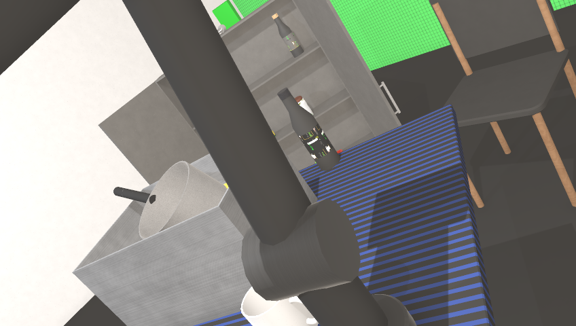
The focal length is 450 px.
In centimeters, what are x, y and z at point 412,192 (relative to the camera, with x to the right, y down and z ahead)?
(23.7, 5.6, 86.1)

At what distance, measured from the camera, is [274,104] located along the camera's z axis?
8.106 feet

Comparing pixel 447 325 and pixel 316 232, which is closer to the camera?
pixel 316 232

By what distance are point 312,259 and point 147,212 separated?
0.56 m

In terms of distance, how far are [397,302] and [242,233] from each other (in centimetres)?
28.2

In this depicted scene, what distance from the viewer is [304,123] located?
1.11 m

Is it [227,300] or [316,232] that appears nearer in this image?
[316,232]

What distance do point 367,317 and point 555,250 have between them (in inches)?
53.06

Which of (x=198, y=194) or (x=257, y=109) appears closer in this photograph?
(x=257, y=109)

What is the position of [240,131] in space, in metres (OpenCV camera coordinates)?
(-0.051, -0.034, 0.490)

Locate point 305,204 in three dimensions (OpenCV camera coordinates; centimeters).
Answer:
(2.0, 4.7, 52.3)

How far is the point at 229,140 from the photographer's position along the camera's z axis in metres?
0.49

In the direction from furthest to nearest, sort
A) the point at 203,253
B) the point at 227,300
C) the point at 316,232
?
the point at 227,300 → the point at 203,253 → the point at 316,232

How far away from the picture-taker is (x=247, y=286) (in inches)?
32.60

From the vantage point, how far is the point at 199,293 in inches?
34.19

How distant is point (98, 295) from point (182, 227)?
31.0 cm

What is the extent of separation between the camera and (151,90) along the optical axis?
87.26 inches

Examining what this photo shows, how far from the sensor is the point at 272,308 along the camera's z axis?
0.67m

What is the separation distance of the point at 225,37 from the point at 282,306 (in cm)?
189.0

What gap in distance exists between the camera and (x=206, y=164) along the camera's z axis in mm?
1077

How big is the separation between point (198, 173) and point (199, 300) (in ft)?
0.81

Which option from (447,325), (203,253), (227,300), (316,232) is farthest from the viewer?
(227,300)

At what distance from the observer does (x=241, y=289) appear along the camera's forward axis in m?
0.84
